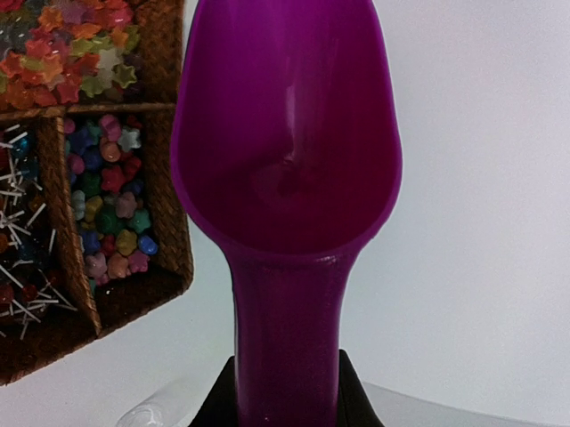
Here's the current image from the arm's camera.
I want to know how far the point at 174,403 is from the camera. approximately 35.2cm
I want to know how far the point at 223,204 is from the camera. approximately 7.8cm
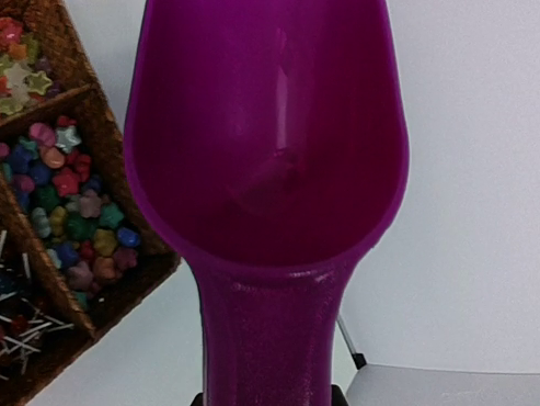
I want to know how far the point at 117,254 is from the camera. approximately 28.9cm
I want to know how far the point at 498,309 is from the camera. approximately 44.7cm
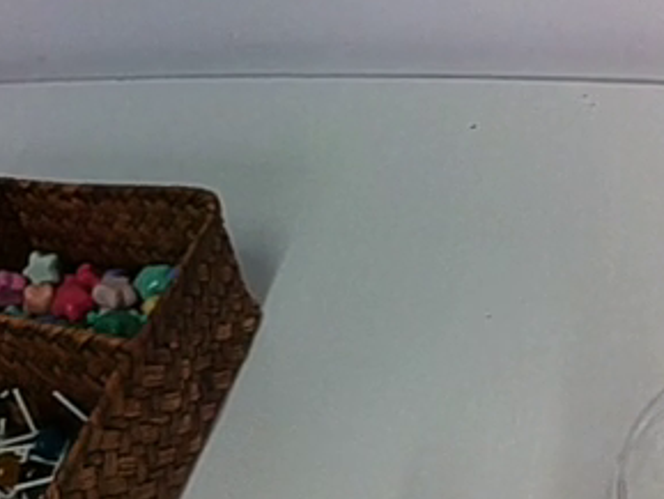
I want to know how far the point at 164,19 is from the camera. approximately 61.8cm
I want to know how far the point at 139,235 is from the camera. approximately 40.3cm
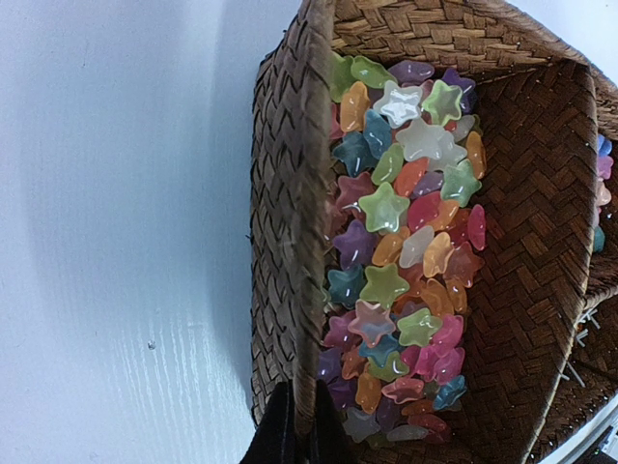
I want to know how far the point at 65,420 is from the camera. approximately 11.7cm
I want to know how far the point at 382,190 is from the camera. approximately 13.2cm
